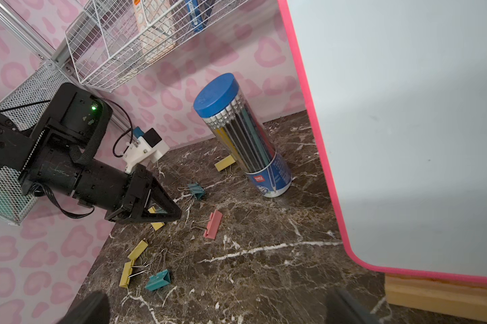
Input: Distance from the jaw tips to the teal clip at pixel <160, 280> along the approach axis? (Unit: cm) Number only.
Output: 24.3
Input: how much to nudge the hand left or right for the teal clip at pixel <160, 280>
(Unit: cm) Number only. Count left as positive.
Output: +10.4
Input: from the fingertips, is the wooden stand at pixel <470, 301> under 8 cm away
Reply YES or NO.
Output: NO
